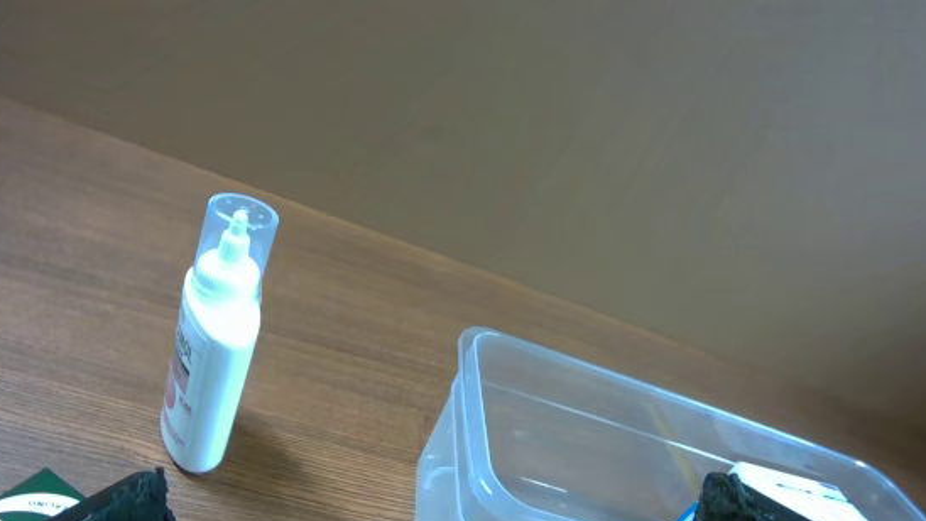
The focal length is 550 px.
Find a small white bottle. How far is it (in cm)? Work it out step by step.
Location: (218, 329)
Endpoints: (178, 326), (256, 340)
Size in the image = √((256 − 178)² + (340 − 326)²) = 79 px
Physical size ≈ 3.4 cm
Depth = focal length × physical size / size in the image = 550 × 3.4 / 79 = 23.7 cm
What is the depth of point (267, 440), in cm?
31.7
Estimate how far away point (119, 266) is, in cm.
39.2
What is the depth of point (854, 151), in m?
0.578
